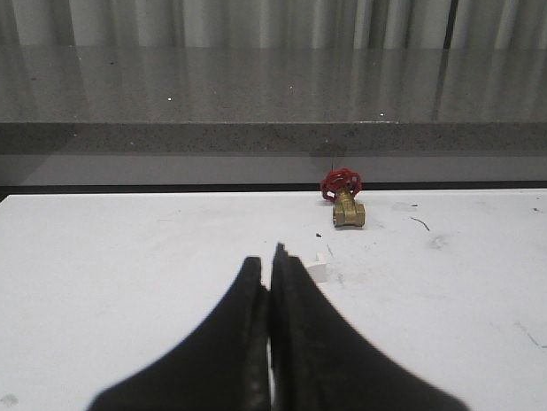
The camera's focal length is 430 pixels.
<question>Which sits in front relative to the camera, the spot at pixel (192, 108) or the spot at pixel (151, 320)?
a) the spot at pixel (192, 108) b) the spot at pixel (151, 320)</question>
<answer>b</answer>
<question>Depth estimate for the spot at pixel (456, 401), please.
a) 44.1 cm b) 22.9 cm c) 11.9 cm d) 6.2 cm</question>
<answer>d</answer>
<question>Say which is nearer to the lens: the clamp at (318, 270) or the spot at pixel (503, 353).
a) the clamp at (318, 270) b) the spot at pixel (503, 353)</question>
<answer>b</answer>
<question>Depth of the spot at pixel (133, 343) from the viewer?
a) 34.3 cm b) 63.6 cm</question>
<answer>a</answer>
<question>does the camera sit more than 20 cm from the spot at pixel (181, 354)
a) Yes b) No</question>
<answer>b</answer>
